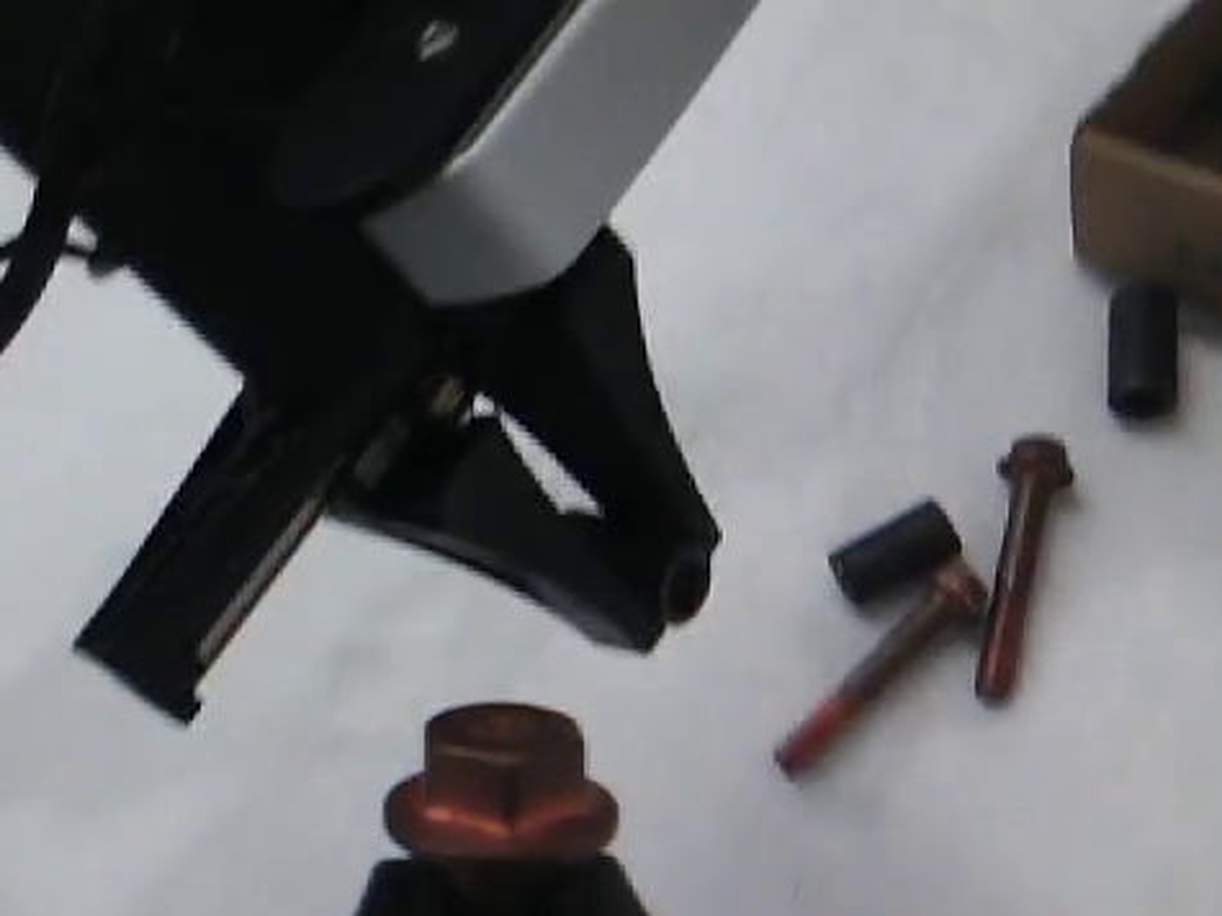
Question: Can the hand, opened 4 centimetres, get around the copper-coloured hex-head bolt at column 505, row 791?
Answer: yes

